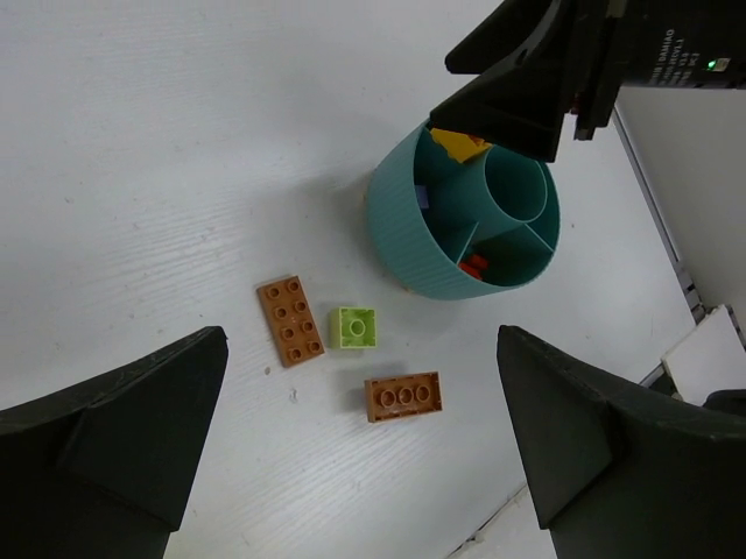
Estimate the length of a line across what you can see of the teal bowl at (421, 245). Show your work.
Actual span: about 15.7 cm
Edge pixels: (367, 192), (553, 250)
Span in pixels = sqrt((553 - 367)^2 + (250 - 192)^2) = 195 px
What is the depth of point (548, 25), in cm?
20.1
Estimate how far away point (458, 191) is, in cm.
33.7
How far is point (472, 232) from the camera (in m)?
0.33
